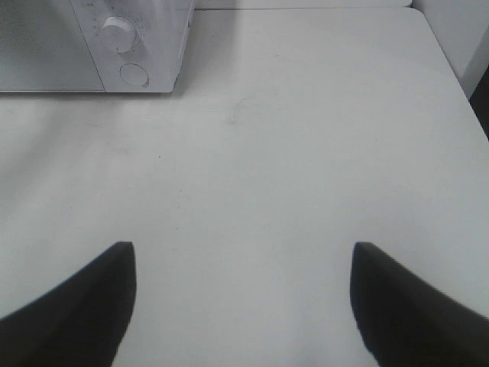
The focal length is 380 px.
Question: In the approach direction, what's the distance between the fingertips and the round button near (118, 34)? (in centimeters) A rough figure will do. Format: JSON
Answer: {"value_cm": 36}

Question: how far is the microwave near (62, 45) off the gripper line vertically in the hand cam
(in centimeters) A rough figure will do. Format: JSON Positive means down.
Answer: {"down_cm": -5}

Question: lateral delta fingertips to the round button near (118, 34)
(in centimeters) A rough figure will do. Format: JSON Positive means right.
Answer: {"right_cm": -14}

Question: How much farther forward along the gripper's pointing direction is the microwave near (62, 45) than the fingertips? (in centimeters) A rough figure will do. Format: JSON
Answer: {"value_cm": 39}

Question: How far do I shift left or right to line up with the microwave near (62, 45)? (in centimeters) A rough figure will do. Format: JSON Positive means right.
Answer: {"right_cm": -21}

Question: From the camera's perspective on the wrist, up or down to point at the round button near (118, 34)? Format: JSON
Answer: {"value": "up"}

